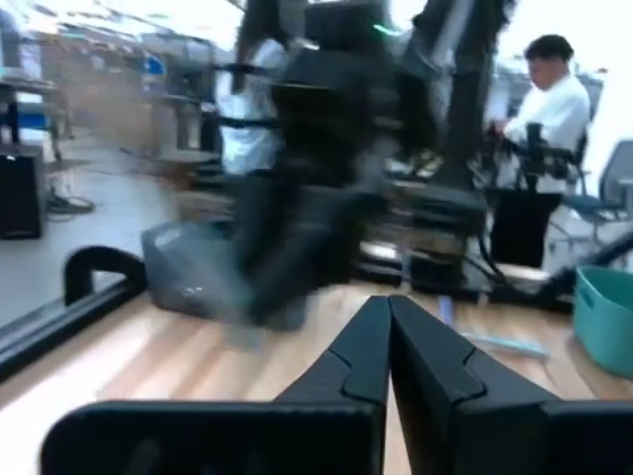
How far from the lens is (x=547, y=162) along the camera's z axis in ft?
4.965

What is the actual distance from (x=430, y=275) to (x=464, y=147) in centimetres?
18.8

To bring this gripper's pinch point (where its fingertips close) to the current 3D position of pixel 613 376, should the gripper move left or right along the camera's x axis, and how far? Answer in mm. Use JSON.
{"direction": "right", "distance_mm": 295}

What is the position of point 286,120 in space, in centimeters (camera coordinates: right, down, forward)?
(-1.6, -6.3, 23.4)

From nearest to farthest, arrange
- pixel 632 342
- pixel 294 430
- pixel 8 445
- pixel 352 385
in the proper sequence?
pixel 294 430, pixel 352 385, pixel 8 445, pixel 632 342

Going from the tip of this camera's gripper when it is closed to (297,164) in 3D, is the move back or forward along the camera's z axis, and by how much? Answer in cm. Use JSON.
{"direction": "forward", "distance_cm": 13.0}

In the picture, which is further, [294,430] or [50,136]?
[50,136]

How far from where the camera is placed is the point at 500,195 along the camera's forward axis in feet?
5.737

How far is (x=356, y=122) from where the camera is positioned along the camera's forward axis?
0.755 ft

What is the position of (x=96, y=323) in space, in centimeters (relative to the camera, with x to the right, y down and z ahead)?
(-22.3, 8.8, 45.3)

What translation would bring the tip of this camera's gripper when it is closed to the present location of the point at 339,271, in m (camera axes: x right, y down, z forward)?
(-0.007, -0.002, 0.122)

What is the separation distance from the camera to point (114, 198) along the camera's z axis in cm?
438.4

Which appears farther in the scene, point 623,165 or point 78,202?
point 78,202

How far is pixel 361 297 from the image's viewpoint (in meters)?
0.570

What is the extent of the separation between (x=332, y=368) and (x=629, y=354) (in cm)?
47.7

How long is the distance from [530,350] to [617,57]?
4.726m

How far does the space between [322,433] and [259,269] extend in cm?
17.3

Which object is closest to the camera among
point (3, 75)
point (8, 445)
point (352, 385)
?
point (352, 385)

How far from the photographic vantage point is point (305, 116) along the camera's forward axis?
0.756 feet

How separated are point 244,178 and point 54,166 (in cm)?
479.4

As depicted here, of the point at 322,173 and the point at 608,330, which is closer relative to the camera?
the point at 322,173

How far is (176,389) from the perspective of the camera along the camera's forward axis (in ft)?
1.187

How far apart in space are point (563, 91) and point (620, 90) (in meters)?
3.123

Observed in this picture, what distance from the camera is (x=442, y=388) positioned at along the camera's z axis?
0.062m

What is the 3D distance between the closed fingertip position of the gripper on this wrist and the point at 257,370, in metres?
0.314

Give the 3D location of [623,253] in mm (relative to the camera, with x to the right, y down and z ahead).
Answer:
(413, 22, 538)

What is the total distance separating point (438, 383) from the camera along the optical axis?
64 millimetres
